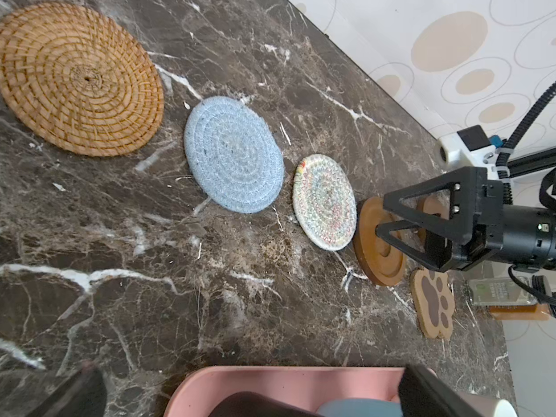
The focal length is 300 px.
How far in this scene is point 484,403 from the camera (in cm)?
28.4

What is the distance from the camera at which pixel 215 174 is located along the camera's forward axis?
25.2 cm

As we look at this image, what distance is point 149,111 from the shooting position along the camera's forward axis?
0.227 meters

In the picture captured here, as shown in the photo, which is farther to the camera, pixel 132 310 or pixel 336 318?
pixel 336 318

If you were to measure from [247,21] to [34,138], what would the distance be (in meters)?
0.253

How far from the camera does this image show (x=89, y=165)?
19.2 centimetres

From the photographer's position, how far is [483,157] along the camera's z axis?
351mm

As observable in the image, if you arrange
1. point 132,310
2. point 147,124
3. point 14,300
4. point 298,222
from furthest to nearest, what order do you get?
1. point 298,222
2. point 147,124
3. point 132,310
4. point 14,300

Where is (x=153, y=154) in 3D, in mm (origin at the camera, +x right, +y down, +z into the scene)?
(-97, -39, 225)

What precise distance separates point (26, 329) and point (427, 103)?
695 mm

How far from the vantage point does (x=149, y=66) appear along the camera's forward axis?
235 mm

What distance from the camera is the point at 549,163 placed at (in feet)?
2.405

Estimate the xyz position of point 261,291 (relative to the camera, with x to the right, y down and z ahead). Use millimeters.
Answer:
(-16, 69, 265)

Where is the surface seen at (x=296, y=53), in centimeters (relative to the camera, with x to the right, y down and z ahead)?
(2.2, -18.4, 38.9)

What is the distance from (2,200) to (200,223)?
0.125 meters

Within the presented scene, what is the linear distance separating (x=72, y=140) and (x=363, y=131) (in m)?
0.381

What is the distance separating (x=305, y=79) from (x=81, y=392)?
1.250 ft

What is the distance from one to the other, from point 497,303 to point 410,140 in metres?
0.302

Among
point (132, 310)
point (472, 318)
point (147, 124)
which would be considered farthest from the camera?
point (472, 318)

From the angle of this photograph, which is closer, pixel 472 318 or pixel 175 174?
pixel 175 174

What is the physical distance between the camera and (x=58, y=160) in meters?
0.181

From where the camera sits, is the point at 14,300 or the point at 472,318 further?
the point at 472,318

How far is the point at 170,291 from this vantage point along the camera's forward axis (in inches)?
8.29
